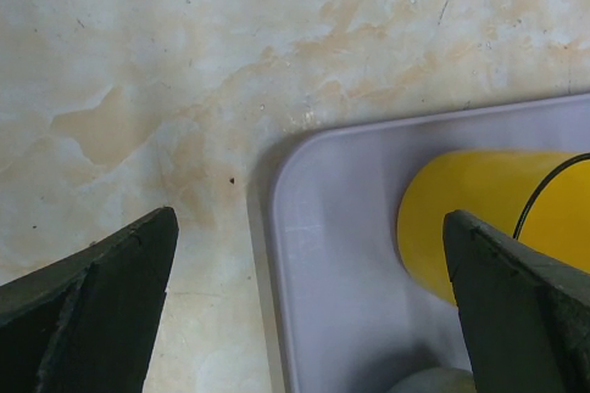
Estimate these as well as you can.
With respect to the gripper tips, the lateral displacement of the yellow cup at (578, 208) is 13.1 cm to the right.
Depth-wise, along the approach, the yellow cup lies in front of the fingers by 5.1 cm.
